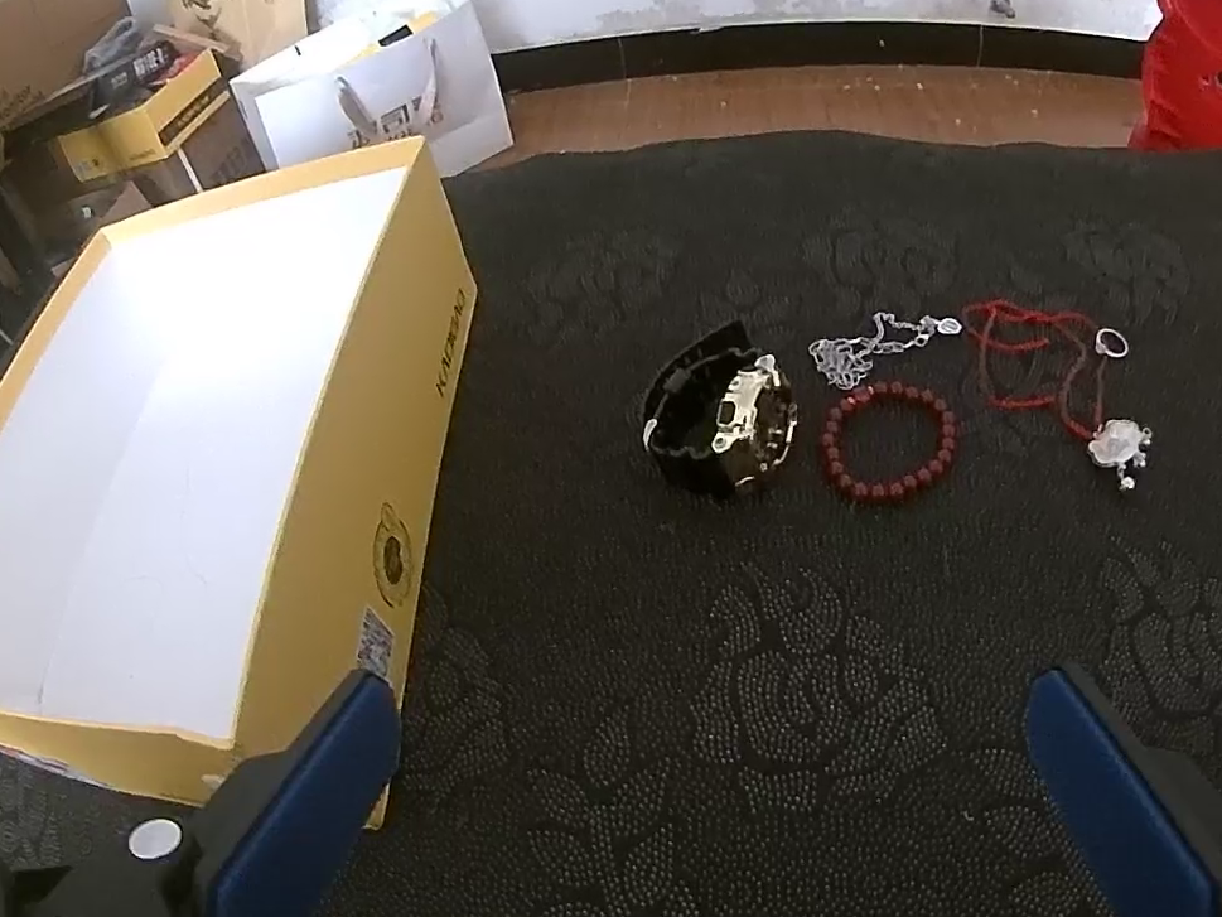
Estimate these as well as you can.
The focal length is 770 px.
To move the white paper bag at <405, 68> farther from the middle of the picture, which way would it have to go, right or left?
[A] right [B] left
B

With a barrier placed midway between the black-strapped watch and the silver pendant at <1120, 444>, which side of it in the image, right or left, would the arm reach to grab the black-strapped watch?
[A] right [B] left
B

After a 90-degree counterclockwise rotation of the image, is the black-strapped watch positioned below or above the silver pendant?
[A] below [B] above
A

